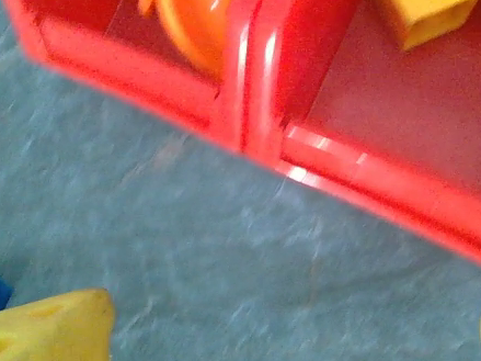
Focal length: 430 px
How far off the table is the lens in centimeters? 20.1 cm
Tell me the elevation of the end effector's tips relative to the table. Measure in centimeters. 10.5 cm
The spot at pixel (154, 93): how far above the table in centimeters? 3.6 cm
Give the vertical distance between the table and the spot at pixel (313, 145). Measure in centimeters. 4.5 cm
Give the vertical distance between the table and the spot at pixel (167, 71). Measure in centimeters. 4.5 cm
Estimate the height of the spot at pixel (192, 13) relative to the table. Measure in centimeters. 4.3 cm
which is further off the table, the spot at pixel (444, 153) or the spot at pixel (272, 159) The spot at pixel (272, 159)
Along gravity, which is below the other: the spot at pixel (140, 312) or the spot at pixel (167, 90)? The spot at pixel (140, 312)
